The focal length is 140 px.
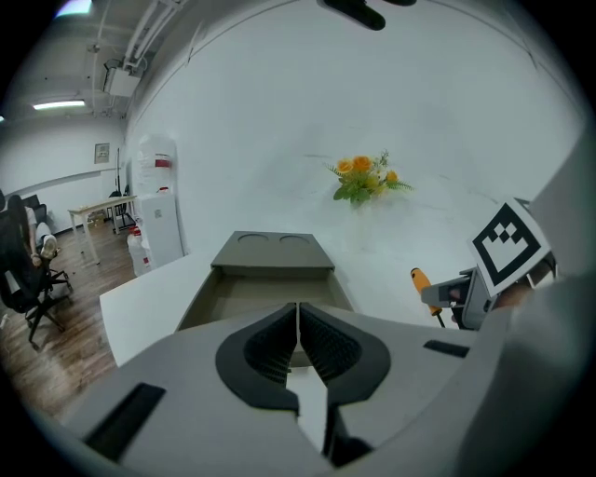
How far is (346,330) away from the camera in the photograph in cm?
6.4

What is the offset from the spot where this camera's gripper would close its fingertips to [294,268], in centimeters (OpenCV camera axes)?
(-1.2, 0.8, 14.7)

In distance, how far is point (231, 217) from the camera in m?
0.707

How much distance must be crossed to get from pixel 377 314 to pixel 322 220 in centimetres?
36.7

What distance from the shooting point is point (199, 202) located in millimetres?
798

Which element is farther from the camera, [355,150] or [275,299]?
[355,150]

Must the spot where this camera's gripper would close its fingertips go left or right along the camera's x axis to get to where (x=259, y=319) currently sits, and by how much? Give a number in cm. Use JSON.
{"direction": "left", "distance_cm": 3.1}

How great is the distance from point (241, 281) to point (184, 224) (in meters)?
1.079

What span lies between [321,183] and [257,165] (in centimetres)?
29.5

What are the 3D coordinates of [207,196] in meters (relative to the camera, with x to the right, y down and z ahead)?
(-0.540, -0.240, 0.749)

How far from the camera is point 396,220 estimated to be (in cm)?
41.2

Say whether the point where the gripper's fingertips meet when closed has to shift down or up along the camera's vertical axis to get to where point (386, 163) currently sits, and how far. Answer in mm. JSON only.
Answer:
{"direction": "up", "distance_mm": 252}

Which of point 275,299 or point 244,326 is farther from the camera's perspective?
point 275,299

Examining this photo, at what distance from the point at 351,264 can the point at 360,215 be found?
0.143m

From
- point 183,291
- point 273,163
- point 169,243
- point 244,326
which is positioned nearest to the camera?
point 244,326

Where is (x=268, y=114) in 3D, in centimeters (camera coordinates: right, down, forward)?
(-11.7, -50.9, 47.2)

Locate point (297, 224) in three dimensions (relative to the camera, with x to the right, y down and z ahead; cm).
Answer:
(0.3, -4.8, 56.3)

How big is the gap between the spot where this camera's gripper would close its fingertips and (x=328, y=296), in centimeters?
15.4

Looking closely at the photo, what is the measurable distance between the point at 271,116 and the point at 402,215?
625 mm

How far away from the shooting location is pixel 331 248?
468 mm

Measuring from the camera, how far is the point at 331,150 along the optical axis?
0.432m

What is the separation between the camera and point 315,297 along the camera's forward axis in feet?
0.785

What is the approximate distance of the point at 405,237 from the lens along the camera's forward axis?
411 millimetres

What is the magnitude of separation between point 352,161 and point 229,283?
1.193 ft

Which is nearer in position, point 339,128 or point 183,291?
point 183,291

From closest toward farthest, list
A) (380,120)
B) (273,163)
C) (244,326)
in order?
(244,326) < (380,120) < (273,163)

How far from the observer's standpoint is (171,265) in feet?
0.860
